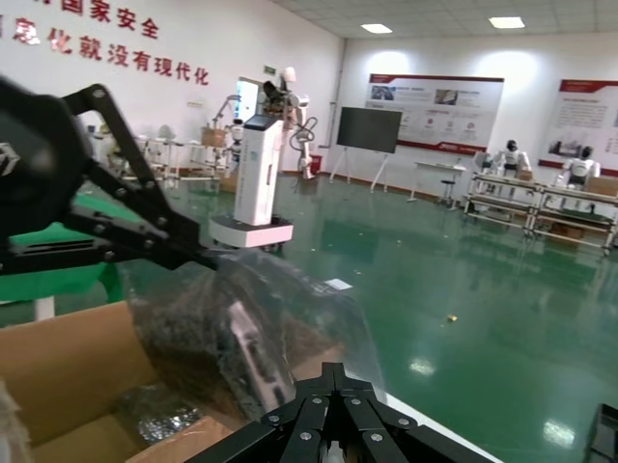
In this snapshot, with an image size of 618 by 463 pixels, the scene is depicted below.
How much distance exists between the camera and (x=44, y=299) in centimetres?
126.5

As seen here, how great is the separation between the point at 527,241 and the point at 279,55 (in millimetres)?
5670

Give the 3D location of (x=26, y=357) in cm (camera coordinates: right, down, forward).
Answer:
(-31.5, 13.7, 41.5)

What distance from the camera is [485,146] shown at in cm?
624.1

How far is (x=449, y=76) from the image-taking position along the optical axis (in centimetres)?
647.2

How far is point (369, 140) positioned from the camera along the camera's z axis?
6.974 meters

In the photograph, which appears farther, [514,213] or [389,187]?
[389,187]

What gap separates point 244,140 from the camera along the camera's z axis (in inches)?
126.01

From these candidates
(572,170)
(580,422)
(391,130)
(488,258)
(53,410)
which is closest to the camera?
(53,410)

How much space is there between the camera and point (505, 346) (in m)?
2.391

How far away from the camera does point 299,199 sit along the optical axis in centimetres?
577.3

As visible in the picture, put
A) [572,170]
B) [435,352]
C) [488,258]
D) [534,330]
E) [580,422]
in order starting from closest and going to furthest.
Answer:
1. [580,422]
2. [435,352]
3. [534,330]
4. [488,258]
5. [572,170]

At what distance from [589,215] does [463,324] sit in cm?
391.3

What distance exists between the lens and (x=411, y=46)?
6852 millimetres

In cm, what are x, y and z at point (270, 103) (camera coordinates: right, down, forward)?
(-35.9, -116.6, 337.5)

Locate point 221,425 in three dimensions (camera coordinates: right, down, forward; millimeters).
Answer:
(-78, 168, 329)

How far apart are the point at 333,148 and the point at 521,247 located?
4156 millimetres

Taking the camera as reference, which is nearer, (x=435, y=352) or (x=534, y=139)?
(x=435, y=352)

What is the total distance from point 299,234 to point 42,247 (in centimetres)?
385.6

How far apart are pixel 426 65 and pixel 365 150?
1845 millimetres

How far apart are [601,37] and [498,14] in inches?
56.26

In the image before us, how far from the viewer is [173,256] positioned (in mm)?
233

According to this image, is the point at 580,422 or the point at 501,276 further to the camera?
the point at 501,276
